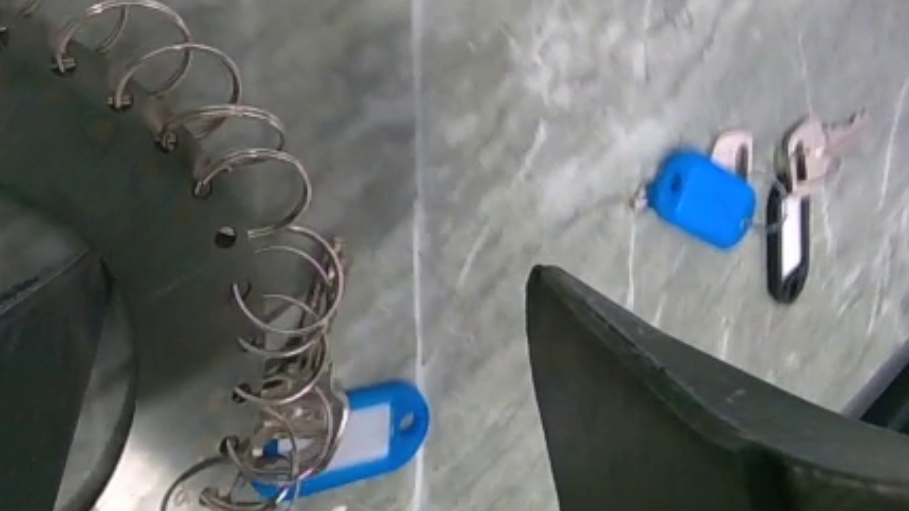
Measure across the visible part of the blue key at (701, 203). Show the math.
Real span ~ 2.1 cm
Endpoints: (685, 230), (722, 168)
Span in pixels = sqrt((722 - 685)**2 + (230 - 168)**2) = 72 px
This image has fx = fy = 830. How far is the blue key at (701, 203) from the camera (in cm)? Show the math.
Depth = focal length * real span / span in pixels = 830 * 2.1 / 72 = 24.2 cm
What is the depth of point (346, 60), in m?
0.172
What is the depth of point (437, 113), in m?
0.188
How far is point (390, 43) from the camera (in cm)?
17.7
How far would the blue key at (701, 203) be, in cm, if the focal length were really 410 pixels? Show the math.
Depth = focal length * real span / span in pixels = 410 * 2.1 / 72 = 12.0 cm
